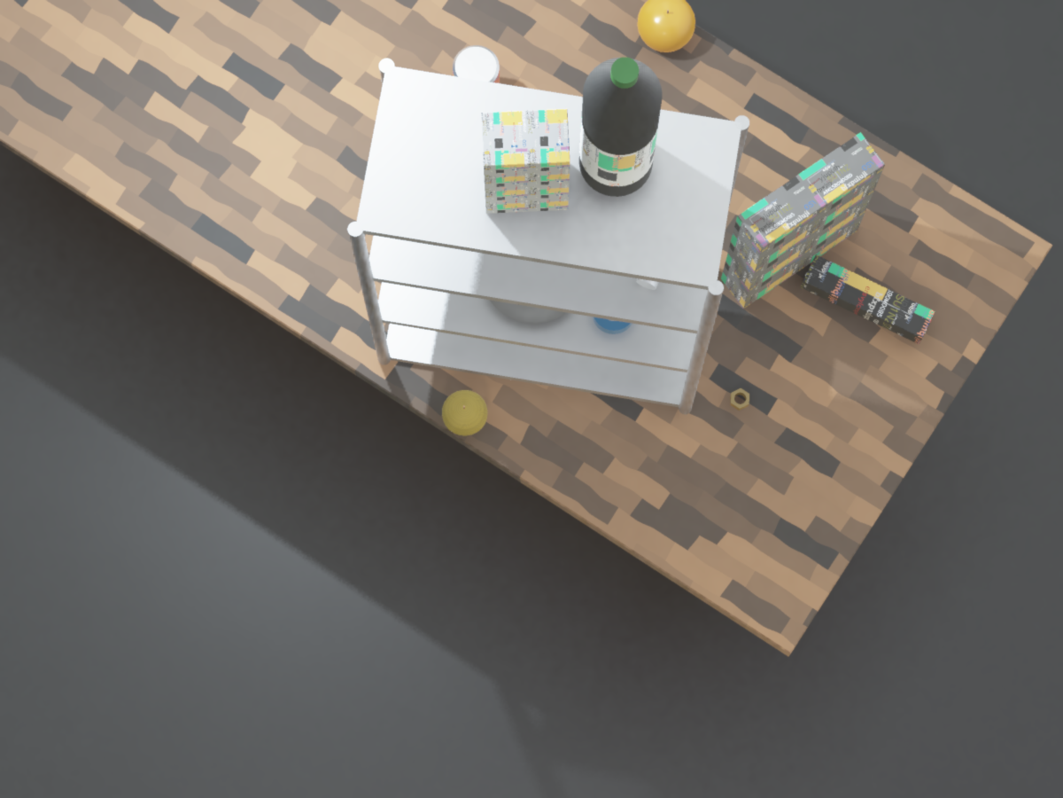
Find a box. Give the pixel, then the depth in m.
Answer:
[801, 220], 3.457 m

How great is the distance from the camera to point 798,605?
11.972ft

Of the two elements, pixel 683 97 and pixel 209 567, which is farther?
pixel 209 567

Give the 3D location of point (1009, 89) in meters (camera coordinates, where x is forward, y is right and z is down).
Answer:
(4.492, 0.817, -0.529)

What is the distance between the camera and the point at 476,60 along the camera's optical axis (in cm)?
370.1

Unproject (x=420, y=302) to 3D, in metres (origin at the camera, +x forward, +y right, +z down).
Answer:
(3.518, -0.149, -0.129)

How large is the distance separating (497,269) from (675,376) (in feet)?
1.582

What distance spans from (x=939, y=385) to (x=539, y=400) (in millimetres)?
566

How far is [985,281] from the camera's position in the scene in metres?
3.755

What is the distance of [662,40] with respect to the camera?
12.382 feet

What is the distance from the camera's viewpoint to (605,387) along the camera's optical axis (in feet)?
12.151

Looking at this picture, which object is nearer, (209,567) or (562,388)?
(562,388)

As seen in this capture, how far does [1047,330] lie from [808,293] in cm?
79.7

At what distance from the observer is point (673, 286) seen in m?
3.309

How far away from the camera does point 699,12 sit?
4523mm

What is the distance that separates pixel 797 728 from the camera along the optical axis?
4245 mm

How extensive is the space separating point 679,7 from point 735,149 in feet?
2.267
